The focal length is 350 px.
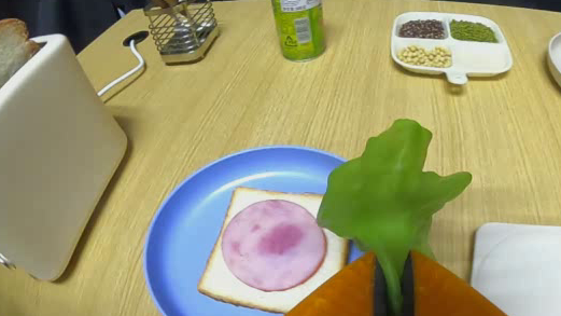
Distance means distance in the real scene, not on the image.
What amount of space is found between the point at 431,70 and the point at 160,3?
362 millimetres

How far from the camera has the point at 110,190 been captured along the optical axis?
34.8 cm

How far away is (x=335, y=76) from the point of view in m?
0.42

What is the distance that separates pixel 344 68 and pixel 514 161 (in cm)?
24.7

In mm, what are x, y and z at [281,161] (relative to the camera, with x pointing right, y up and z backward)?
(1, -3, -304)

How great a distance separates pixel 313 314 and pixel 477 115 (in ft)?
1.03

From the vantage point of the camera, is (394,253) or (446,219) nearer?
(394,253)

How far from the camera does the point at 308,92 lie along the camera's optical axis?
405 millimetres

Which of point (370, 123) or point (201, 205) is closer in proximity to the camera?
point (201, 205)

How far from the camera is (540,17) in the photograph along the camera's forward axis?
446 mm

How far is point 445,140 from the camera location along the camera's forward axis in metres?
0.31

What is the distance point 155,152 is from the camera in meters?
0.38

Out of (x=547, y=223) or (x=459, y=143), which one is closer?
(x=547, y=223)

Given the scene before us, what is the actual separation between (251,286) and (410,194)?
0.443 feet

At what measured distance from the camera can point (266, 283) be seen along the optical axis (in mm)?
225

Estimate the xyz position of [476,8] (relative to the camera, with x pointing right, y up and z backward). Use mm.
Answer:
(333, 304, -498)

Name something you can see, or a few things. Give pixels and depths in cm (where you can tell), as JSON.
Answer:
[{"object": "round wooden table", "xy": [560, 172], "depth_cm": 25.0}, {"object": "white toaster", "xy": [32, 161]}, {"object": "white tray", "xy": [554, 280], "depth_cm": 18.4}, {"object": "wire basket", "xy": [182, 22]}, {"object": "round pink ham slice", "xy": [271, 244], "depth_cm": 24.4}, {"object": "leafy greens", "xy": [388, 194], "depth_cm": 15.5}]

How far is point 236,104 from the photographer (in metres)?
0.41
